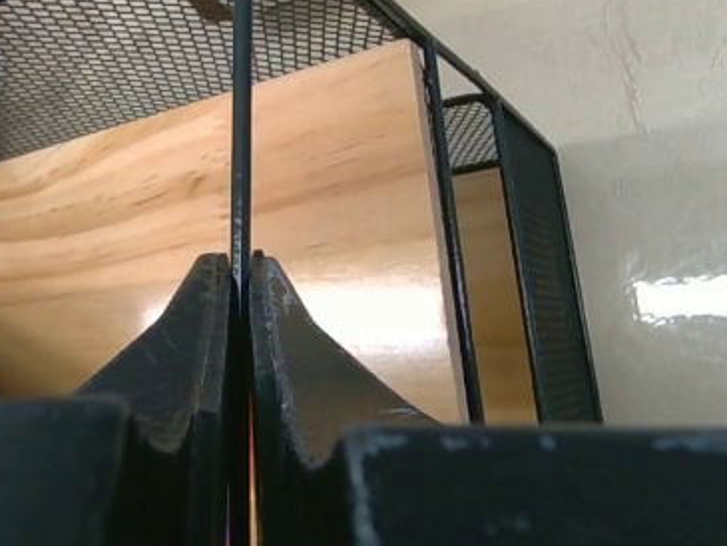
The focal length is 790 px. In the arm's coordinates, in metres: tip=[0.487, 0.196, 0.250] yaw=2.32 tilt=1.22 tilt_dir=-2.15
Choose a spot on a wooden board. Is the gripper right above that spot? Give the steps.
Wooden board: at (48, 254)
Going straight down, the gripper lands at: (373, 300)
Error right in the picture: about -0.120 m
Error up in the picture: about 0.024 m
Picture right, in the arm's axes = (cos(yaw), sin(yaw)) = (cos(2.32), sin(2.32)) = (-0.681, 0.732)
Picture up, in the arm's axes = (-sin(yaw), cos(yaw)) = (-0.732, -0.681)
Move = error right * picture right + error up * picture up = -0.120 * (-0.681, 0.732) + 0.024 * (-0.732, -0.681) = (0.064, -0.104) m
Goal = tip + move = (0.487, 0.196) + (0.064, -0.104) = (0.551, 0.092) m
Length of the move = sqrt(0.064^2 + (-0.104)^2) = 0.122 m
Lined up (within 0.02 m)? 0.122 >= 0.02, so no
